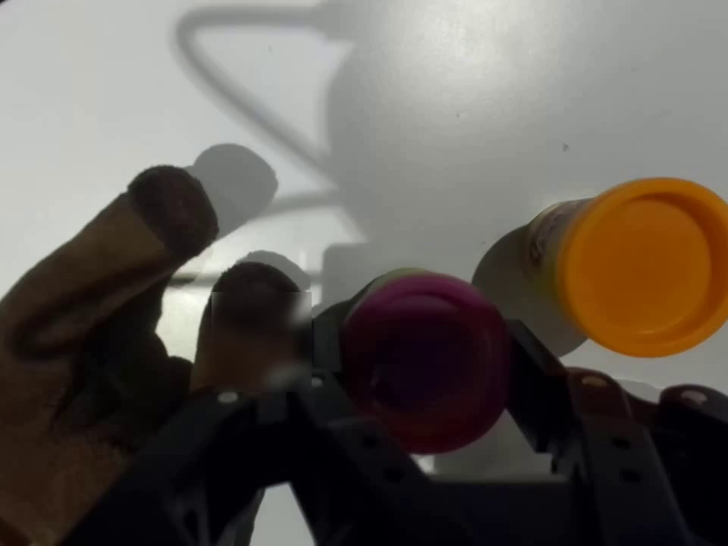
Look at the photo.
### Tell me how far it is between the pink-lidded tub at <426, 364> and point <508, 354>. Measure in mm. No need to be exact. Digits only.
23

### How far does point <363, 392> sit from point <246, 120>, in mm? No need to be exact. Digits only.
109

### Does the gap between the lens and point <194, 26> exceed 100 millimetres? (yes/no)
Yes

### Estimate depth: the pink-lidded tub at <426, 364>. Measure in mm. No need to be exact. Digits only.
158

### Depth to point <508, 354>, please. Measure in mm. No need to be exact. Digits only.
157

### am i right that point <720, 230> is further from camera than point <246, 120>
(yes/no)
No

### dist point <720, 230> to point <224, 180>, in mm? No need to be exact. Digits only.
158

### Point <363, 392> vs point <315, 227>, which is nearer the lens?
point <363, 392>

